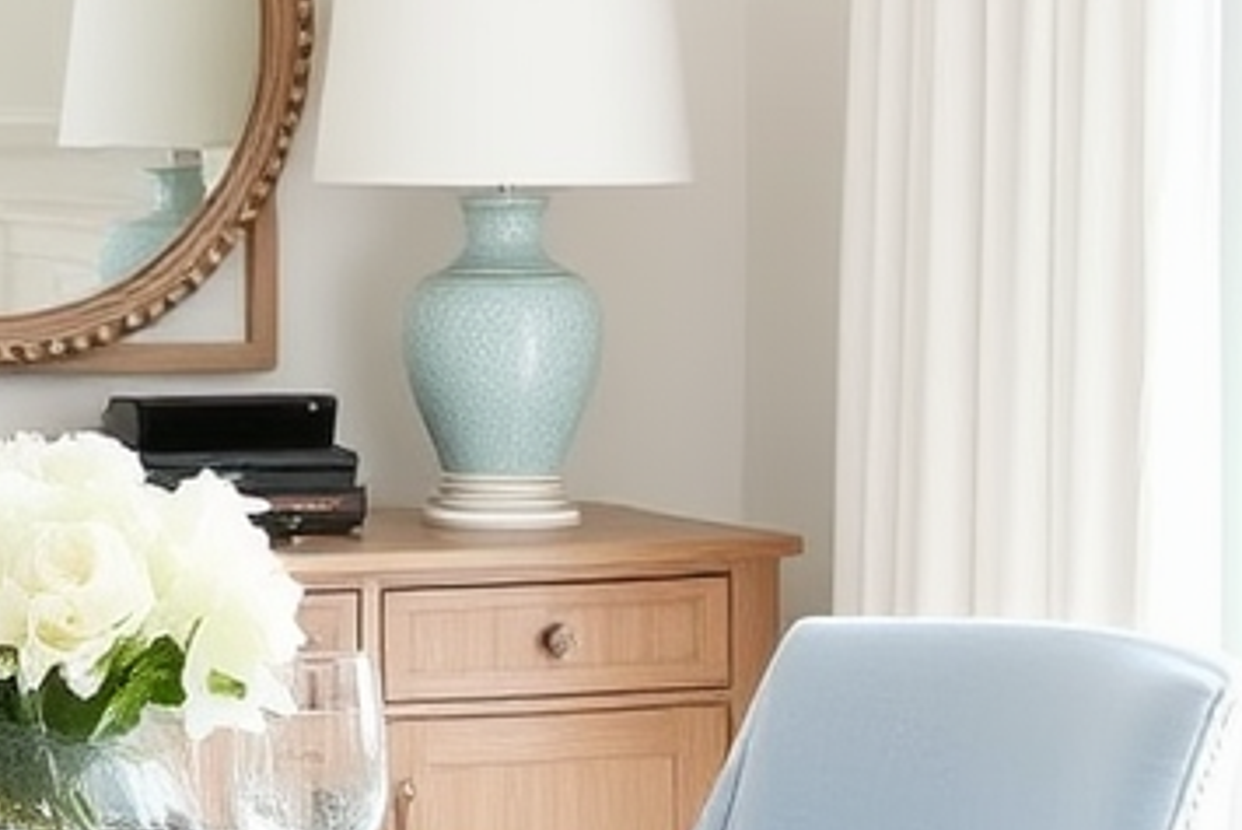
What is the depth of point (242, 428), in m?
5.684
